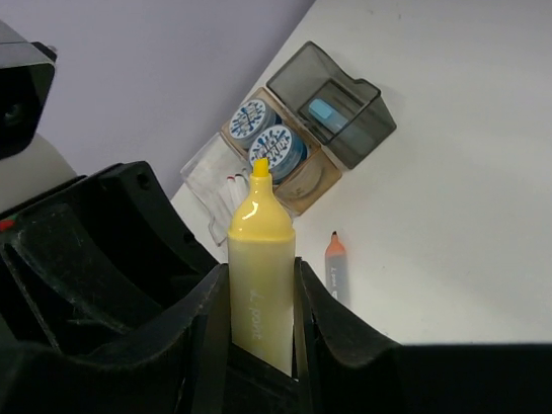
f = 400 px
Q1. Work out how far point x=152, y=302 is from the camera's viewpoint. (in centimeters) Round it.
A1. Roughly 14 cm from the viewpoint.

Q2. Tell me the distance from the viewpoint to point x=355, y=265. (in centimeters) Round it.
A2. I'd say 41 cm.

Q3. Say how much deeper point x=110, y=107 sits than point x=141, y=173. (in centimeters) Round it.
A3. About 39 cm.

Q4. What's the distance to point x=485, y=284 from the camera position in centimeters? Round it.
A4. Maybe 34 cm.

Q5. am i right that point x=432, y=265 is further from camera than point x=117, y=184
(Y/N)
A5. Y

